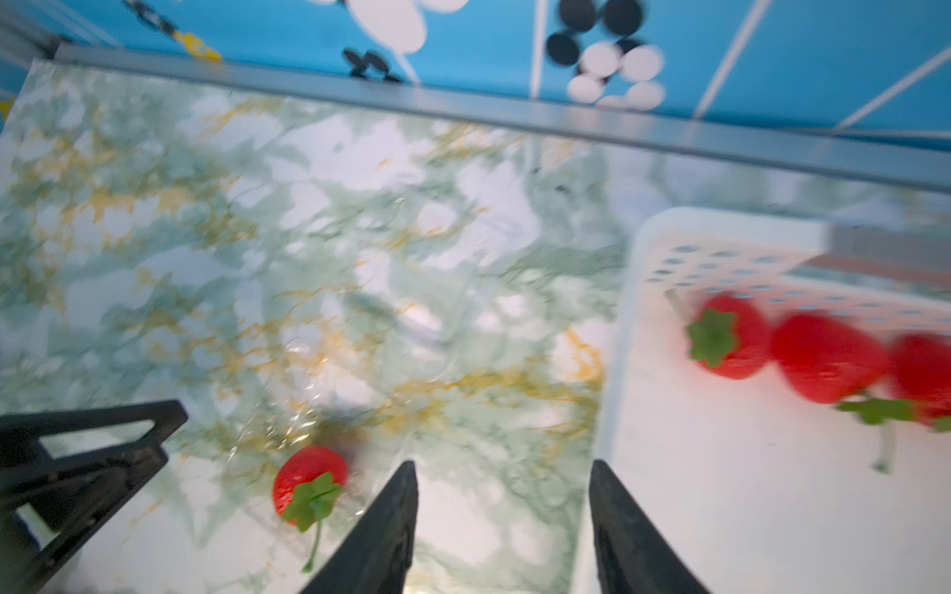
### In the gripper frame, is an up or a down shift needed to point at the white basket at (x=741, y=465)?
down

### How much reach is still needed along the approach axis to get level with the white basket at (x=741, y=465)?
around 5.9 cm

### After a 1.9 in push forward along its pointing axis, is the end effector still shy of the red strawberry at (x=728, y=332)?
yes

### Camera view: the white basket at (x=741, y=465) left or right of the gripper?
right

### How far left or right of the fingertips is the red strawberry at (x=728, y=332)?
right 11.9 cm

